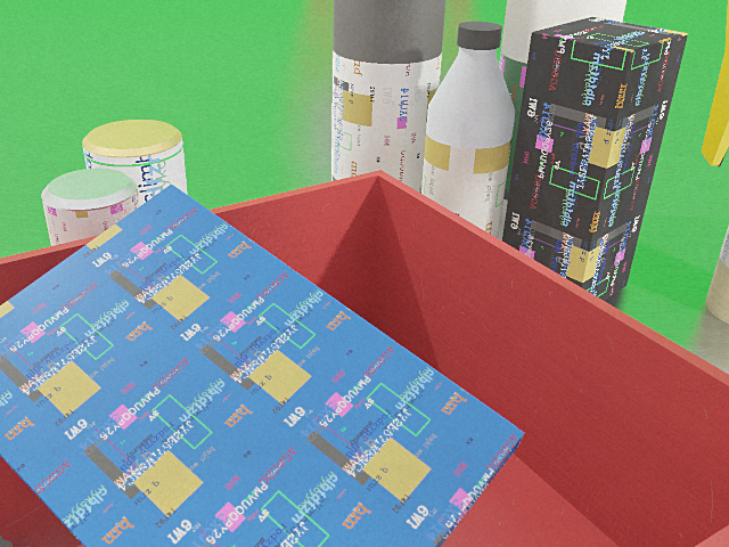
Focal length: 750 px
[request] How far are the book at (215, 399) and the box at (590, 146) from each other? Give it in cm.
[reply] 32.4
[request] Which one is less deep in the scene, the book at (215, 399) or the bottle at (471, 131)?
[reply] book
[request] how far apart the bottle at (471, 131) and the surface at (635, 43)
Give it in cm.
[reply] 11.6
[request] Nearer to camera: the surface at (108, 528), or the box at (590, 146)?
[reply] surface at (108, 528)
